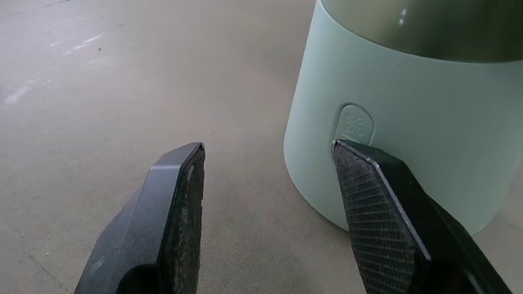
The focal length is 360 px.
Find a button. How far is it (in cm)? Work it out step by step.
Location: (357, 126)
Opposite edges: (338, 120), (373, 128)
Size in pixels = √((373 − 338)² + (128 − 120)²) = 36 px
Actual size ≈ 1.0 cm
Depth = focal length × actual size ÷ size in pixels = 360 × 1.0 ÷ 36 = 10.0 cm
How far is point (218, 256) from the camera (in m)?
0.11
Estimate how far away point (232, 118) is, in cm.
15.8
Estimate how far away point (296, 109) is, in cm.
12.9
